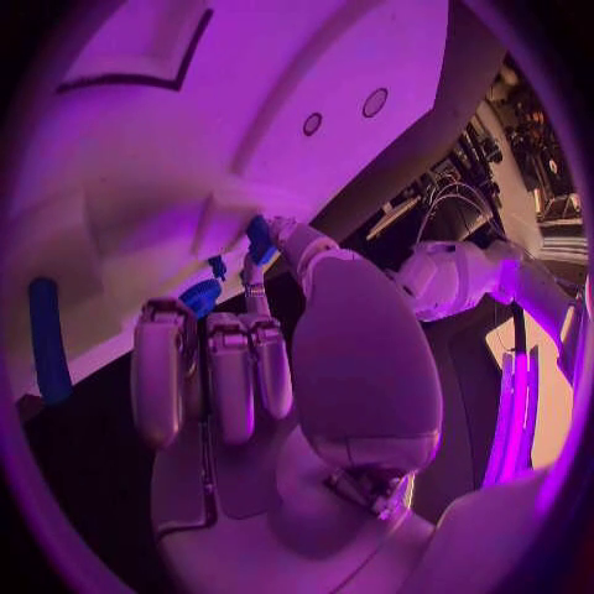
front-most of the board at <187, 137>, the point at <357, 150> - The board at <187, 137>.
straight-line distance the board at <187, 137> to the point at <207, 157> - 15 mm.
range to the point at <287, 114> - 61 mm.
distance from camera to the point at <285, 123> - 65 mm.
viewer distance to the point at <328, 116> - 73 mm.
